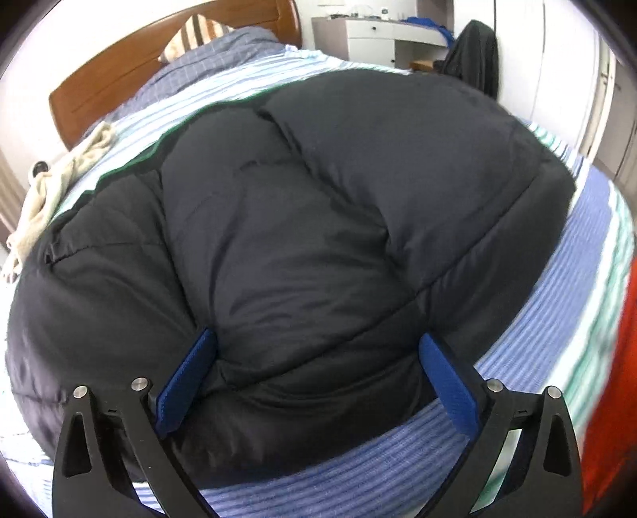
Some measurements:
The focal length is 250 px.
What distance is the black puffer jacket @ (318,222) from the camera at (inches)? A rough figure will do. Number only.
4
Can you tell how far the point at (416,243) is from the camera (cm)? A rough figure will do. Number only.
10
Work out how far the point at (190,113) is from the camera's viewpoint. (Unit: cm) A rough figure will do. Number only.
50
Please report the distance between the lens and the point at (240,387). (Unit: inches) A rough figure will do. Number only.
3
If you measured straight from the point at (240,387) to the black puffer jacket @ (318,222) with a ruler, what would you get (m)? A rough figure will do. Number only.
0.08
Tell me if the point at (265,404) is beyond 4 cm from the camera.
yes
